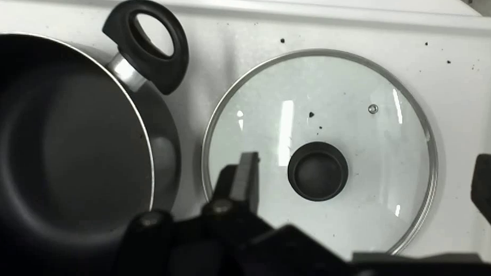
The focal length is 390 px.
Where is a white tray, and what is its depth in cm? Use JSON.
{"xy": [464, 59], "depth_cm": 38.8}
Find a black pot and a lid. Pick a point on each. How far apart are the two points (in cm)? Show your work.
Black pot: pixel (65, 157), depth ≈ 44.8 cm
Lid: pixel (317, 110), depth ≈ 41.8 cm
Gap across the image ≈ 29.0 cm
Depth gap = 44.8 - 41.8 = 3.0 cm
Total distance = sqrt(gap across the image^2 + depth gap^2) = sqrt(29.0^2 + 3.0^2) = 29.2 cm
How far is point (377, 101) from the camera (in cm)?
40.5
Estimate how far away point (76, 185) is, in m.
0.45
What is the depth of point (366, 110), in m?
0.41
